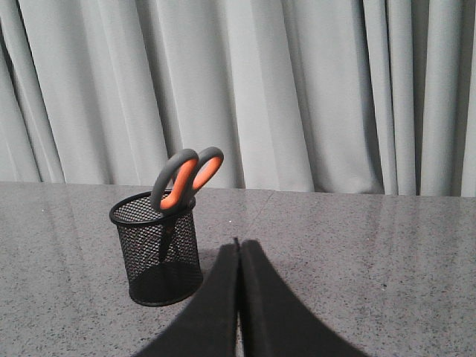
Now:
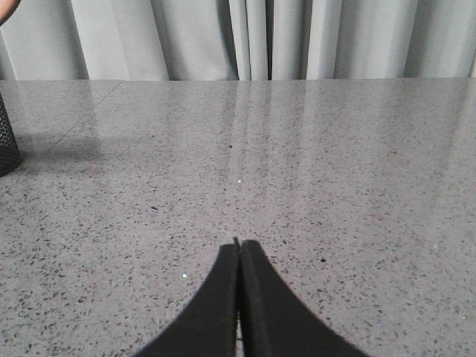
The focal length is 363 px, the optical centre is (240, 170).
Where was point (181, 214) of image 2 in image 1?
out of view
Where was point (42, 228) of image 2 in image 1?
out of view
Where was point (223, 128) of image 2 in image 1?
[374, 259]
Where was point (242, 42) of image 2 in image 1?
[388, 158]
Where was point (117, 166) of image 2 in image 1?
hidden
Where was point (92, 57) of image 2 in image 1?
[250, 170]
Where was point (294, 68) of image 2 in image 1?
[446, 181]
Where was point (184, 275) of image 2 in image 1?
out of view
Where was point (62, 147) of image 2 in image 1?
hidden
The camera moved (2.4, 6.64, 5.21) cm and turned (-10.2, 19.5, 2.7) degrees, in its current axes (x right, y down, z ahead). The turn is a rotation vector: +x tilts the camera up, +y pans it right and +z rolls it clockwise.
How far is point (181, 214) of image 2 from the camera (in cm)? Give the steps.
In image 1: out of view, so can't triangulate
Estimated depth ≈ 26.7 cm
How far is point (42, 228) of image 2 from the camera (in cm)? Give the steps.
In image 1: out of view, so can't triangulate
Estimated depth ≈ 25.3 cm
